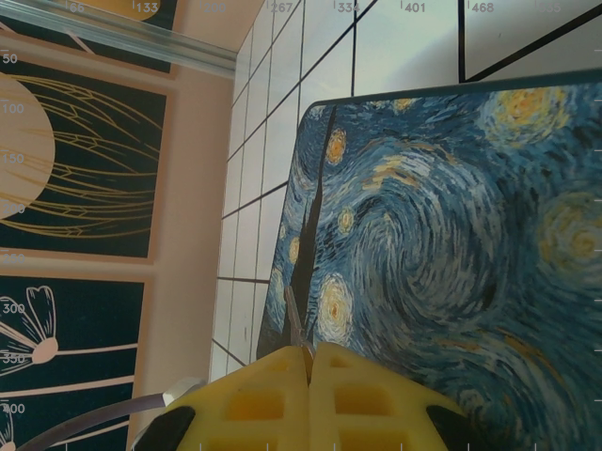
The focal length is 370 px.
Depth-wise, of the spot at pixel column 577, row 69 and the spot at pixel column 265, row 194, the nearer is the spot at pixel column 577, row 69.
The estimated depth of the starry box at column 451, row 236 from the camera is 3 in.
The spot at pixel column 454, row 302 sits 3 in from the camera.
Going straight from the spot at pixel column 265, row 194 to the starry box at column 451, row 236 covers 15 in.
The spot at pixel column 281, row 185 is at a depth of 15 in.
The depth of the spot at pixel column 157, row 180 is 26 in.
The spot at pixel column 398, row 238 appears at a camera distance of 4 in.
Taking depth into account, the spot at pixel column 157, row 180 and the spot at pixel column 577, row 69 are 26 in apart.
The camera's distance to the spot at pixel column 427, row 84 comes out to 8 in.
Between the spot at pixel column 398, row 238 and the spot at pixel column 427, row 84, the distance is 6 in.
